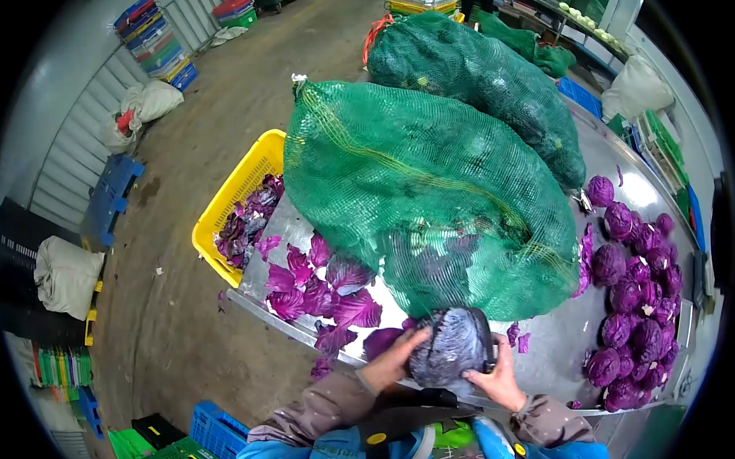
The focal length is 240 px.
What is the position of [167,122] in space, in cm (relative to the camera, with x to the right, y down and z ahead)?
(-220.0, -121.2, 179.2)

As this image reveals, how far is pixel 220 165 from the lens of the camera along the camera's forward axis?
155.4 cm

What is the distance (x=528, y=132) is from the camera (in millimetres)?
451

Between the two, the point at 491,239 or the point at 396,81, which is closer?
the point at 491,239

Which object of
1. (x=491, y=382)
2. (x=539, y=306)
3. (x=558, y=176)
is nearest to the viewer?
(x=491, y=382)

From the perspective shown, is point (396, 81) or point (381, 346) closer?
point (381, 346)

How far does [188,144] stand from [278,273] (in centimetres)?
210.0

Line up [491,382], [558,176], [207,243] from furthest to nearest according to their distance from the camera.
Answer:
[207,243] > [558,176] > [491,382]

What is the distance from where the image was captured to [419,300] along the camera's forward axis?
17.18 inches

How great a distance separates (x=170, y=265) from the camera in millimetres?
1382

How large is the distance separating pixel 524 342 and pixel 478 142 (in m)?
0.460

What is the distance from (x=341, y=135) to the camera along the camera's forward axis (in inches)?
12.64

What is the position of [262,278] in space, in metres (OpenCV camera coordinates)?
(-0.243, 0.113, 0.519)

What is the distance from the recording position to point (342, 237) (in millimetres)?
442

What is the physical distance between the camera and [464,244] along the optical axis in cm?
49.6

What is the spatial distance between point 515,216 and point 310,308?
479 millimetres

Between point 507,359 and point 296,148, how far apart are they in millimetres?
486

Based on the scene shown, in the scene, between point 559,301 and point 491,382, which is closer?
point 491,382

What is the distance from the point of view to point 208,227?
840 mm

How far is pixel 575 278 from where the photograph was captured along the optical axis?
0.406m

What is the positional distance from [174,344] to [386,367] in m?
1.801

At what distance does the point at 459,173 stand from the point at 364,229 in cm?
23.5

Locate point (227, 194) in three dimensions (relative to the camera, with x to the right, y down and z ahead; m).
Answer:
(-0.576, -0.150, 0.877)
